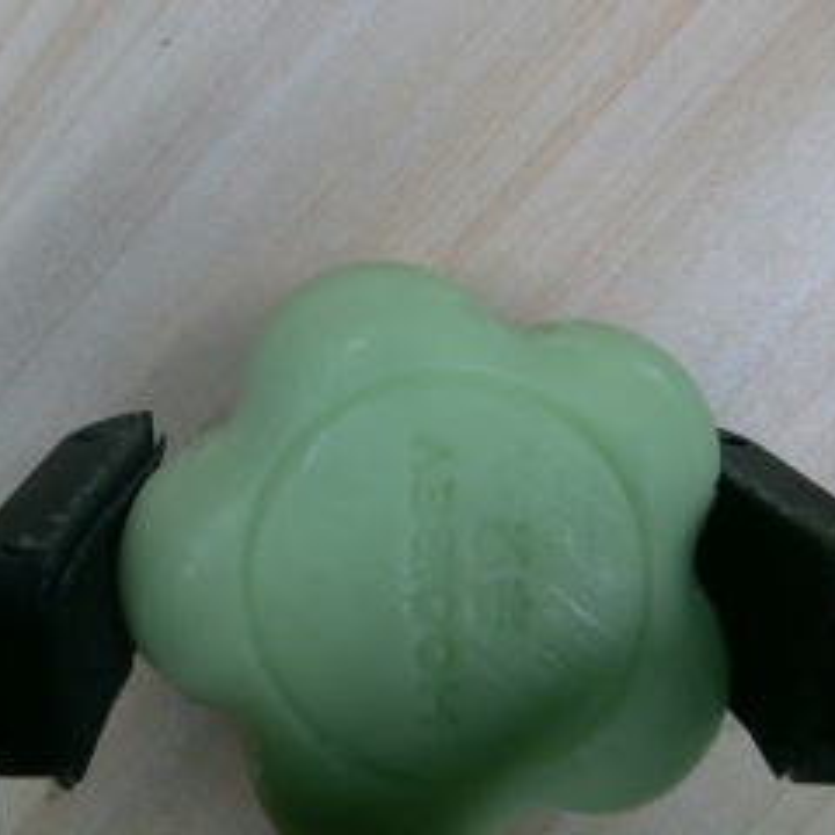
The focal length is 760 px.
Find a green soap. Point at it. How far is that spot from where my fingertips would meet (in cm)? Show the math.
Where the fingertips would meet: pixel (398, 468), depth ≈ 11.4 cm
Green soap: pixel (408, 582), depth ≈ 7.1 cm
Ahead = object depth − fingertip depth = 7.1 − 11.4 = -4.3 cm
Right of the fingertips ≈ -0.3 cm
Down from the fingertips ≈ 0.8 cm
Total distance = √(ahead² + right² + down²) = √((-4.3)² + (-0.3)² + 0.8²) = 4.4 cm
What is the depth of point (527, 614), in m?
0.07
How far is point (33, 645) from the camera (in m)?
0.07
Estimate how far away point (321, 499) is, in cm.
7.1
